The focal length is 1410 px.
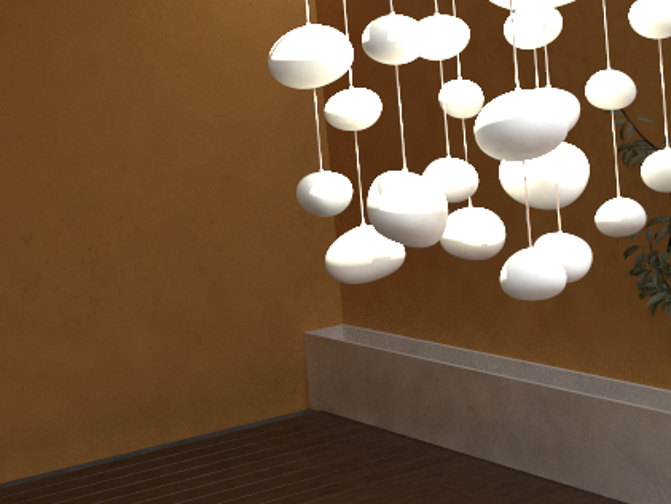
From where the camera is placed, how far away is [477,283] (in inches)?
256

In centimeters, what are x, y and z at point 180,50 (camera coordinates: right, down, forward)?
(-76, -99, 688)

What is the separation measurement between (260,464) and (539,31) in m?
4.71

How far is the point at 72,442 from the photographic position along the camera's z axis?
22.0 feet

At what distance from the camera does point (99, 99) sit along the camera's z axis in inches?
262

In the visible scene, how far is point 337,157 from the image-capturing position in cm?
734

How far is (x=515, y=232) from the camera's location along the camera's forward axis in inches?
245

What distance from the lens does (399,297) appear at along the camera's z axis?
705cm

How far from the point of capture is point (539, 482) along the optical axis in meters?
5.88

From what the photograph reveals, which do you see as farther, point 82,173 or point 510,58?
point 82,173

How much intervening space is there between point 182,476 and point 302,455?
0.56 m

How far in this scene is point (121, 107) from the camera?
6.73 metres

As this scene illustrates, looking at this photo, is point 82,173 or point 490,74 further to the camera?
point 82,173

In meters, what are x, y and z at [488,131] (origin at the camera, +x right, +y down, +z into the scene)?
(0.17, -0.14, 1.60)

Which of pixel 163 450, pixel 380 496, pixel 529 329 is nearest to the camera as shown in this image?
pixel 380 496

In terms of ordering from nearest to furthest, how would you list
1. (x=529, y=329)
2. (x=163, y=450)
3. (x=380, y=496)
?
(x=380, y=496) → (x=529, y=329) → (x=163, y=450)

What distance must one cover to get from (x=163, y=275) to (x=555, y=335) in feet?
6.44

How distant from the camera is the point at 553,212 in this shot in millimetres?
6005

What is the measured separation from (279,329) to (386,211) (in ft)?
18.6

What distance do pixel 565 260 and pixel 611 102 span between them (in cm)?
39

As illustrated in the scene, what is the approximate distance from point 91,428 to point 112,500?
2.36 ft

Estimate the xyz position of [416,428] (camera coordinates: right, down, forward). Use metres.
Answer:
(0.37, 0.81, 6.66)

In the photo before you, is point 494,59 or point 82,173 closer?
point 494,59
